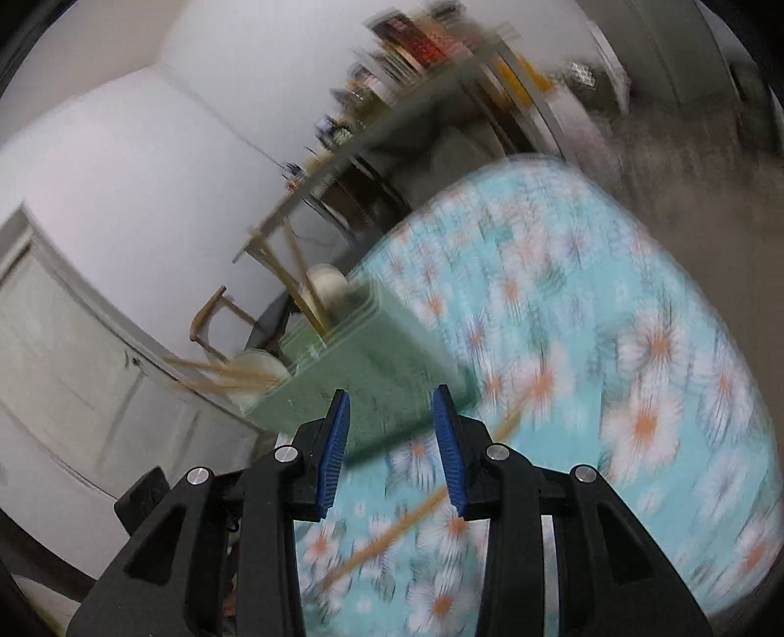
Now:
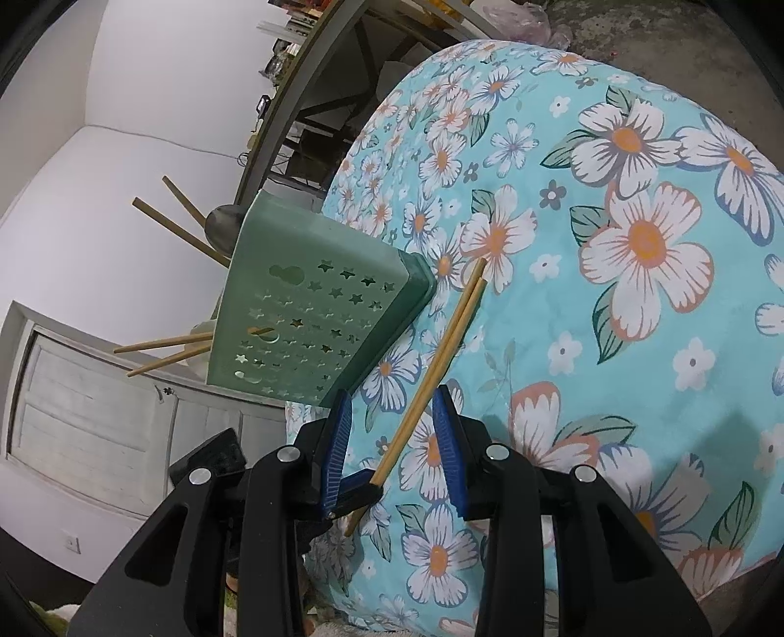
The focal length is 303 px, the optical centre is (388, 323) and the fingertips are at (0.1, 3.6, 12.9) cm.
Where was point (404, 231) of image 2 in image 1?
[458, 336]
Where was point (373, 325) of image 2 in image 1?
[418, 412]
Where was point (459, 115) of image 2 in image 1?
[536, 254]
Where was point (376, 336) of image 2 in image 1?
[414, 420]
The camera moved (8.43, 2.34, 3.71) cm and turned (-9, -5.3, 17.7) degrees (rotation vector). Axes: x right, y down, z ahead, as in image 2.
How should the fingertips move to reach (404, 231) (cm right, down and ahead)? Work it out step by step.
In image 1: (458, 336)
Lens distortion: small
Without the rotation = (458, 336) rotated by (9, 5.3, -17.7) degrees = (482, 261)
Shift in x = 482 − 404 = 78 px
Pixels from centre = 482 − 388 = 94 px
Depth = (focal length × move right − pixels from centre × move ahead) ÷ shift = (303 × 8.43 − 94 × 3.71) ÷ 78 = (2554.29 − 348.74) ÷ 78 = 2205.55 ÷ 78 = 28.3 cm
Right of the camera ≈ 1.5 cm
Down from the camera ≈ -9.0 cm
Offset = (right, down, depth) − fingertips = (1.5, -9.0, 28.3) − (0.1, 3.6, 12.9) = (1.4, -12.6, 15.4) cm
If I closed now, would that point be between the fingertips? no
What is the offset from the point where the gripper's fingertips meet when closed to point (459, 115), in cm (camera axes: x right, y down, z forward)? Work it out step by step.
In image 1: (536, 254)
Lens distortion: large, but it has little effect on this depth
Without the rotation = (536, 254) rotated by (9, 5.3, -17.7) degrees = (543, 145)
Shift in x = 543 − 459 = 84 px
Pixels from centre = 543 − 388 = 155 px
Depth = (focal length × move right − pixels from centre × move ahead) ÷ shift = (303 × 8.43 − 155 × 3.71) ÷ 84 = (2554.29 − 575.05) ÷ 84 = 1979.24 ÷ 84 = 23.6 cm
Right of the camera ≈ 6.8 cm
Down from the camera ≈ -20.2 cm
Offset = (right, down, depth) − fingertips = (6.8, -20.2, 23.6) − (0.1, 3.6, 12.9) = (6.7, -23.8, 10.7) cm
If I closed now, would that point be between the fingertips? no
